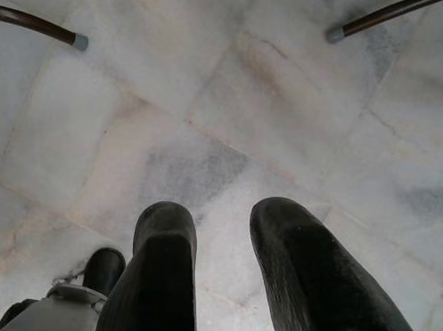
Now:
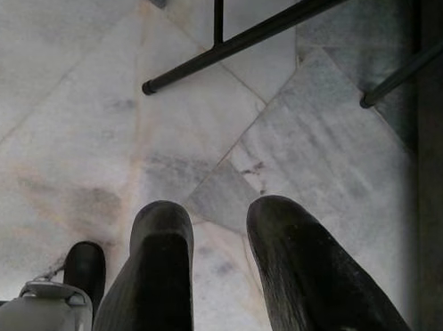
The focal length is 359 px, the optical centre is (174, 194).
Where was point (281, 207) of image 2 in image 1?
on the gripper
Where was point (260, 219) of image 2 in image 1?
on the gripper
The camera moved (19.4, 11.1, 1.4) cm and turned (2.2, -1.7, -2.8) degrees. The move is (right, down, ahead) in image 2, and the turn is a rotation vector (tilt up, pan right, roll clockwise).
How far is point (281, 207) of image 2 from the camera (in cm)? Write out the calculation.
In image 1: it moves with the camera, so can't triangulate
Depth by eye ≈ 8.8 cm
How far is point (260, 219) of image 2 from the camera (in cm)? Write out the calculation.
In image 1: it moves with the camera, so can't triangulate
Depth by eye ≈ 9.2 cm
